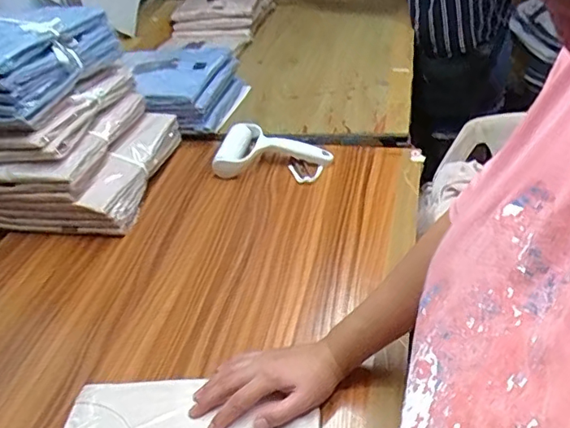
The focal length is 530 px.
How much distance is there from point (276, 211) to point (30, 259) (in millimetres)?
366

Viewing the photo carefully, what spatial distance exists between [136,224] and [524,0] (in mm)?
1698

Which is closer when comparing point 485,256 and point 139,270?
point 485,256

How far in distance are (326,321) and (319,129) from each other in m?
0.442

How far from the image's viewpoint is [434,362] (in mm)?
261

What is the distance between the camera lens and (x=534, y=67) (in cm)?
188.2

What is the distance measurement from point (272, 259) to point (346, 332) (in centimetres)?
21.3

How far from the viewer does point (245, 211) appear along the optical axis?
0.835m

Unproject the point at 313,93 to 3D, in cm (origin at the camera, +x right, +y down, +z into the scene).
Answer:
(6.0, -25.2, 111.6)

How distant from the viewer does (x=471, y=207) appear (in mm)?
303

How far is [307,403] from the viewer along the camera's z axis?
20.40 inches

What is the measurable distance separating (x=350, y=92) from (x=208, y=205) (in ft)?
1.401

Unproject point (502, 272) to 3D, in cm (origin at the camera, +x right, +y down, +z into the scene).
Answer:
(10.2, 2.8, 24.4)

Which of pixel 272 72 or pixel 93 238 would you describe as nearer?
pixel 93 238

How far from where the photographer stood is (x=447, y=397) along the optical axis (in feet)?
0.757

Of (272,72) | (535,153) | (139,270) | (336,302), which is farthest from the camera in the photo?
(272,72)

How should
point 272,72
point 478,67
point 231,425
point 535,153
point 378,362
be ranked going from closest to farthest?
point 535,153
point 231,425
point 378,362
point 272,72
point 478,67

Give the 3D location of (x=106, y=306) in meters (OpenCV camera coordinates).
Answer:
(-0.232, 0.120, 0.704)

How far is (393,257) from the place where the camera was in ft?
2.335

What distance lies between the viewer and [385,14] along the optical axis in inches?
60.58

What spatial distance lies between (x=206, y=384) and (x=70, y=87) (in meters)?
0.505

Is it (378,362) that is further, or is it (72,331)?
(72,331)

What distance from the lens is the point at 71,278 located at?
0.755 m
